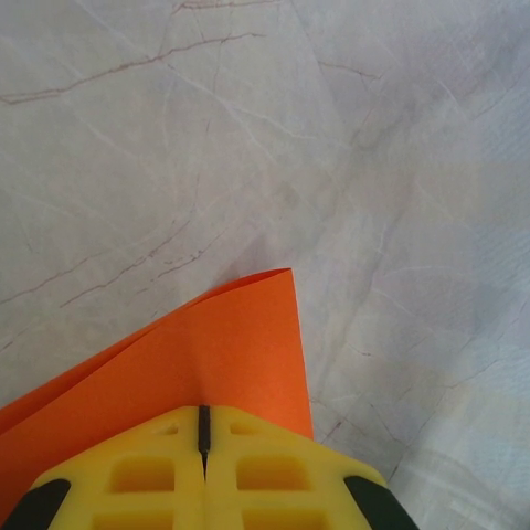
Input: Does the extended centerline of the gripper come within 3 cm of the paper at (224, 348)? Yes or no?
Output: Yes.
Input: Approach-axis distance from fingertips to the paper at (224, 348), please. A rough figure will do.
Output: About 1 cm.
